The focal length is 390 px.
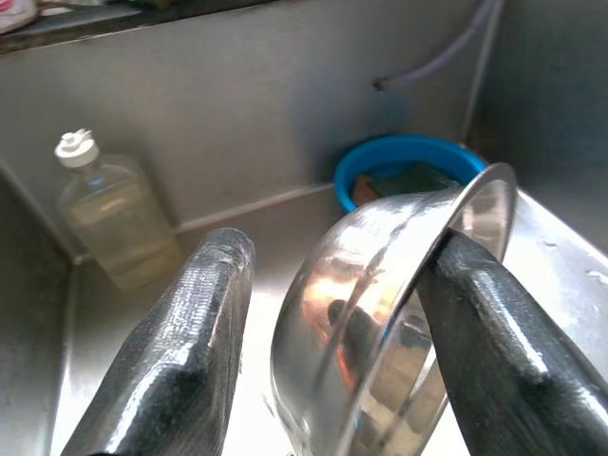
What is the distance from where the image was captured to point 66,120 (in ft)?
1.07

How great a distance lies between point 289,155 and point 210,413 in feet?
1.27

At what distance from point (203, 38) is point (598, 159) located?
0.37 meters

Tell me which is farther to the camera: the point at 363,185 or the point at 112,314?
the point at 363,185

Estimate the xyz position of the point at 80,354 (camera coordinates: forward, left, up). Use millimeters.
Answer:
(346, 211, -119)

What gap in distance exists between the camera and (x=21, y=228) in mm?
334

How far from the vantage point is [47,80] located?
0.993 ft

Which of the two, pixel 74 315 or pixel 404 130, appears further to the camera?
pixel 404 130

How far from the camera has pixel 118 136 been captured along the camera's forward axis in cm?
35.0

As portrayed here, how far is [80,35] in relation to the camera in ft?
0.96

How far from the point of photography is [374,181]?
437 mm

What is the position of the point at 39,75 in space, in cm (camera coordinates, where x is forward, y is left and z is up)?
(29.8, 21.5, 12.2)

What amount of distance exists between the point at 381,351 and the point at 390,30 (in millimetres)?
379

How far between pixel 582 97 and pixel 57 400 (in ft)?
1.74

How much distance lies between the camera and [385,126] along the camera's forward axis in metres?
0.45

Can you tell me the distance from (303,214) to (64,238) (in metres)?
0.26

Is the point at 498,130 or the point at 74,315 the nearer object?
the point at 74,315

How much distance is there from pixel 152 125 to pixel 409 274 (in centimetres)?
33.9

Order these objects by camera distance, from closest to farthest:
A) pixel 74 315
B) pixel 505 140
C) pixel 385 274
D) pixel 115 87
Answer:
pixel 385 274
pixel 115 87
pixel 74 315
pixel 505 140

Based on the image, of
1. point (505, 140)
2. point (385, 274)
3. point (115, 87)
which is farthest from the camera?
point (505, 140)

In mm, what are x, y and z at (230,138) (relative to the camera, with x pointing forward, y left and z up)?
(391, 80, 93)

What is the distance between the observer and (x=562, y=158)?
378 mm

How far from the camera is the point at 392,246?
9.2cm
